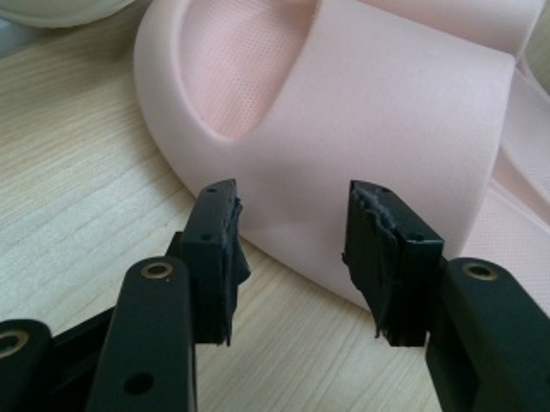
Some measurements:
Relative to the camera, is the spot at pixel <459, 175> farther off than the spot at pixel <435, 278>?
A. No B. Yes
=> B
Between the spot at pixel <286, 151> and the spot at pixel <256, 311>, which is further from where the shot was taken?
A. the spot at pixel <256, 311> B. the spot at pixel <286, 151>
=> A
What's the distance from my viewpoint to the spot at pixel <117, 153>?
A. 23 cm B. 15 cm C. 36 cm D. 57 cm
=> B
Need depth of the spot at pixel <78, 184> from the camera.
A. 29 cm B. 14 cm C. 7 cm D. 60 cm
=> B
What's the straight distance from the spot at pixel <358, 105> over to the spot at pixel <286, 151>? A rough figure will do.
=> 3 cm.
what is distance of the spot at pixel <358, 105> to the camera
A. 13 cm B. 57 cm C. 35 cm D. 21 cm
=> A
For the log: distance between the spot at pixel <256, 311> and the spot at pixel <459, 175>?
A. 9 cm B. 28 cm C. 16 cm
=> A
